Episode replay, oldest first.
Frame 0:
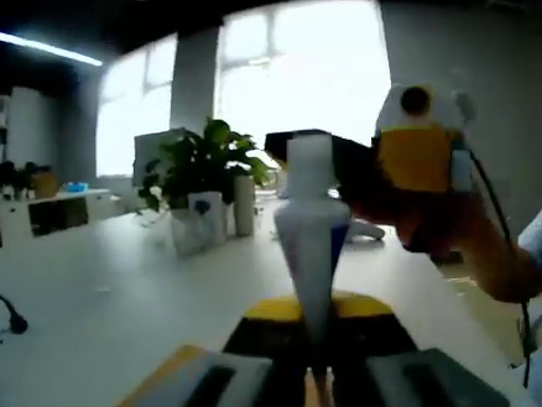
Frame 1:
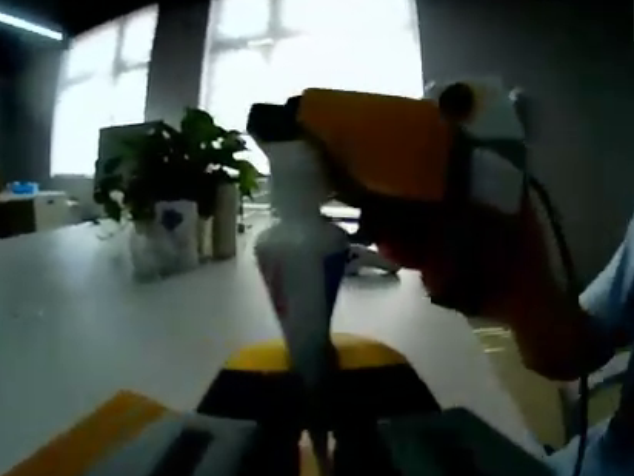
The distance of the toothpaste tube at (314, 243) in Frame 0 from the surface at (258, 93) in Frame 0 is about 260 centimeters.
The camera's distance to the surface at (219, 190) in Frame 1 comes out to 70 centimeters.
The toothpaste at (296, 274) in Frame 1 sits 8 centimeters from the camera.
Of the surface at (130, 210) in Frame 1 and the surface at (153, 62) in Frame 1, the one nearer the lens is the surface at (130, 210) in Frame 1.
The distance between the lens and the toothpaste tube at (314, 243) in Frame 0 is 9 centimeters.
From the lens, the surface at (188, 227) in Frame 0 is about 61 centimeters away.
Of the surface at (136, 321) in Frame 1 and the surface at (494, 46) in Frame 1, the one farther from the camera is the surface at (494, 46) in Frame 1.
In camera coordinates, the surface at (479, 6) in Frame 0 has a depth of 139 centimeters.
